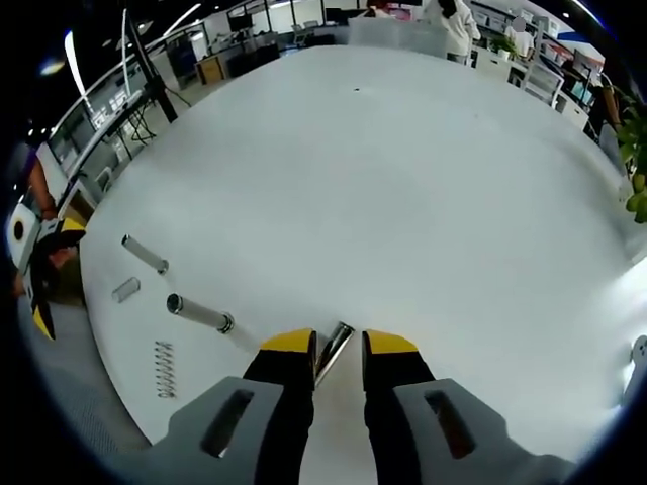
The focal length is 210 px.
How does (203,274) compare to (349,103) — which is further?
(349,103)

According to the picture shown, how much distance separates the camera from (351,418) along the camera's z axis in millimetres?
98

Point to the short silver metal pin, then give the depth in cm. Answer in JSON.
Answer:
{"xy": [333, 357], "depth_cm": 11.8}

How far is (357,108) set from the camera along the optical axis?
0.930 feet

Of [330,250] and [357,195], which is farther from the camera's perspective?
[357,195]

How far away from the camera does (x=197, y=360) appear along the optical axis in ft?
0.400

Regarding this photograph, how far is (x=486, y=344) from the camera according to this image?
0.109m

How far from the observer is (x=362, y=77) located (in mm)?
378

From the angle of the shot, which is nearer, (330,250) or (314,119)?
(330,250)

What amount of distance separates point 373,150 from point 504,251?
0.172 m

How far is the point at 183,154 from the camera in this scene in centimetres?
28.5

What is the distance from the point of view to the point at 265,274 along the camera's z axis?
6.17 inches

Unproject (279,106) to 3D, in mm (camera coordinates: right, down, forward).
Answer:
(-94, -231, 318)

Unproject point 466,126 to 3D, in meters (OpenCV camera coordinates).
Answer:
(0.204, -0.169, 0.248)

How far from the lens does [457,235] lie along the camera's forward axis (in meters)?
0.157

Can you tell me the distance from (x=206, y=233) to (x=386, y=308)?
175 mm

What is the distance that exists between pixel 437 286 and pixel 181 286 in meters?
0.215

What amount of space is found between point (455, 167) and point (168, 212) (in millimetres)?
347
